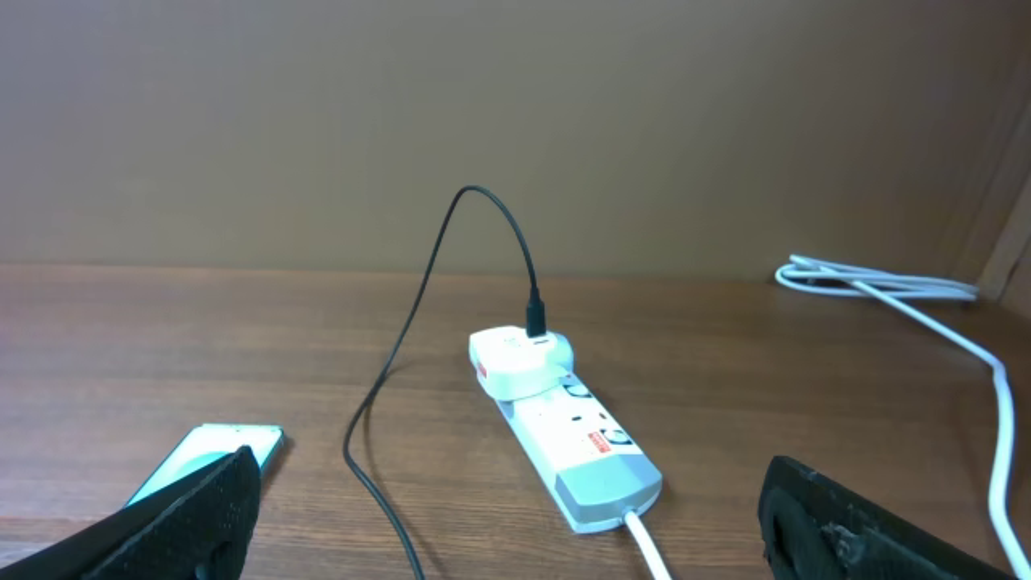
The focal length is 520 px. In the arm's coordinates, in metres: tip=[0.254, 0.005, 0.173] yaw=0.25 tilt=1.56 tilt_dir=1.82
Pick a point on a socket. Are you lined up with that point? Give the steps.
Socket: pixel (564, 422)
Where the gripper would land if lowered vertically: below the picture
Offset right in the picture ≈ 0.039 m
Offset up in the picture ≈ 0.214 m
Picture right, in the arm's axes = (cos(yaw), sin(yaw)) = (cos(0.25), sin(0.25)) = (0.969, 0.247)
Picture up, in the arm's axes = (-sin(yaw), cos(yaw)) = (-0.247, 0.969)
Move = offset right × picture right + offset up × picture up = 0.039 × (0.969, 0.247) + 0.214 × (-0.247, 0.969) = (-0.015, 0.217) m
New position = tip + move = (0.254, 0.005) + (-0.015, 0.217) = (0.239, 0.222) m
Distance to move = √((-0.015)² + 0.217²) = 0.218 m
Lined up (within 0.02 m)? 0.218 ≥ 0.02, so no
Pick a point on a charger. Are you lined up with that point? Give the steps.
Charger: pixel (519, 366)
Where the gripper would land if lowered vertically: below the picture
Offset right in the picture ≈ 0.007 m
Offset up in the picture ≈ 0.243 m
Picture right, in the arm's axes = (cos(yaw), sin(yaw)) = (cos(0.25), sin(0.25)) = (0.969, 0.247)
Picture up, in the arm's axes = (-sin(yaw), cos(yaw)) = (-0.247, 0.969)
Move = offset right × picture right + offset up × picture up = 0.007 × (0.969, 0.247) + 0.243 × (-0.247, 0.969) = (-0.053, 0.237) m
New position = tip + move = (0.254, 0.005) + (-0.053, 0.237) = (0.201, 0.242) m
Distance to move = √((-0.053)² + 0.237²) = 0.243 m
Lined up (within 0.02 m)? 0.243 ≥ 0.02, so no
